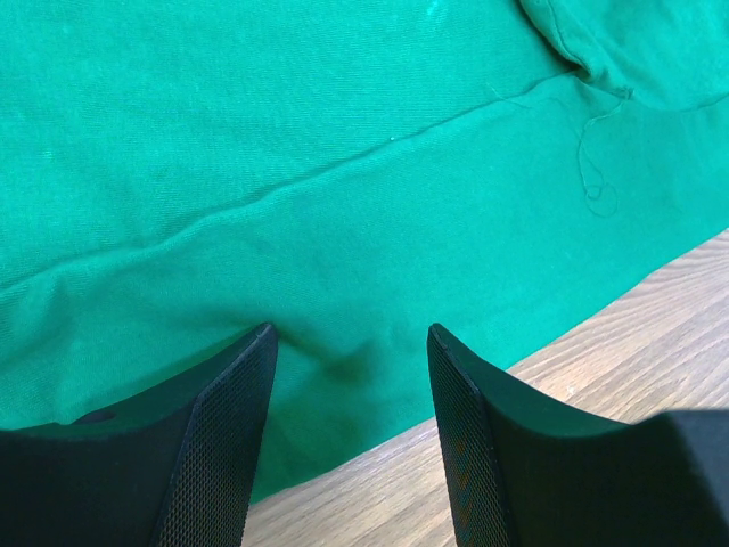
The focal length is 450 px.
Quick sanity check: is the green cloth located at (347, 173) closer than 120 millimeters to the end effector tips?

yes

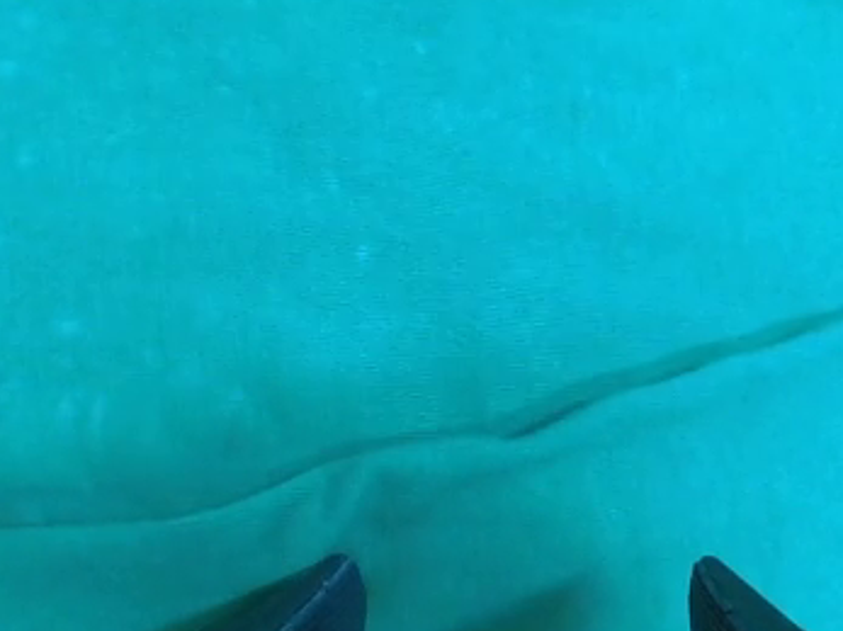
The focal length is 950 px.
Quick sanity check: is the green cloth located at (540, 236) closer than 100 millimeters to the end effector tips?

yes

